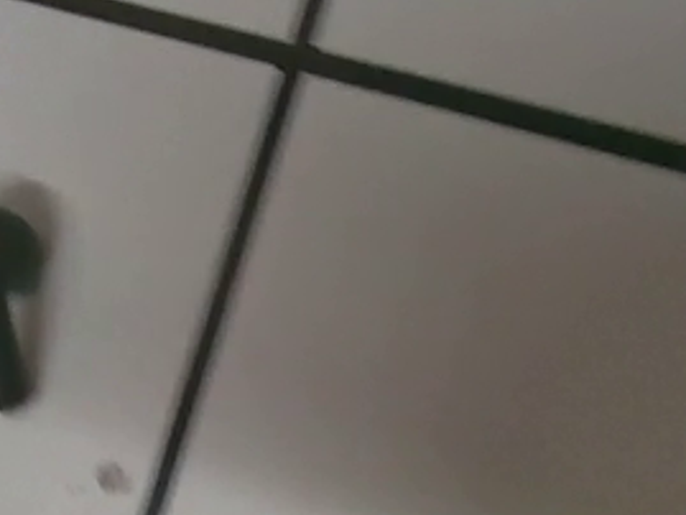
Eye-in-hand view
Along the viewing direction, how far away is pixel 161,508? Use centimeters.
15.2 cm
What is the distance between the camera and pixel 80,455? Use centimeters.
15.6 cm
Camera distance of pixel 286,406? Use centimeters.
14.9 cm
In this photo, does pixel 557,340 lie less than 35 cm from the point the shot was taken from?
yes
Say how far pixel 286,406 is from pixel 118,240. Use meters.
0.038 m
